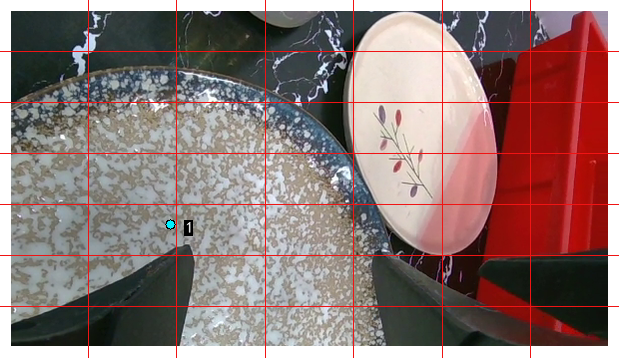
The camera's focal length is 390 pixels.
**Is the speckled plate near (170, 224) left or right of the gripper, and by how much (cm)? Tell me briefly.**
Just about 6.0 centimetres left.

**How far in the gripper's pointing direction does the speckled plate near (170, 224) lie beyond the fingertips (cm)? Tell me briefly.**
4.0 centimetres.

